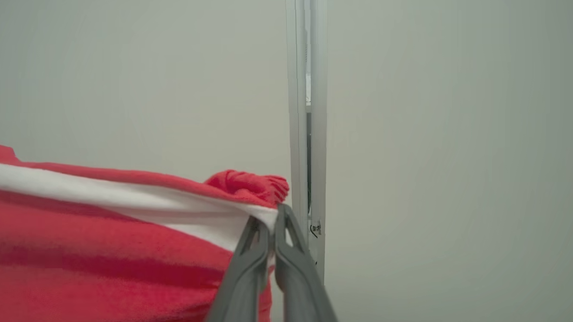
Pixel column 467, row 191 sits 54 centimeters from the camera.
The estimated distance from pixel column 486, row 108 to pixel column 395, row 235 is 29 centimeters.
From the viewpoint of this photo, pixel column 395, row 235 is 58 centimeters away.
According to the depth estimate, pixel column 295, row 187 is 60 centimeters from the camera.
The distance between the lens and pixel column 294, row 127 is 59 centimeters.
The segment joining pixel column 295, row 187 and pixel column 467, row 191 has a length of 34 centimeters.
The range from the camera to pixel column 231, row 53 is 59 centimeters.
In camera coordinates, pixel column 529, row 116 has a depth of 50 centimeters.
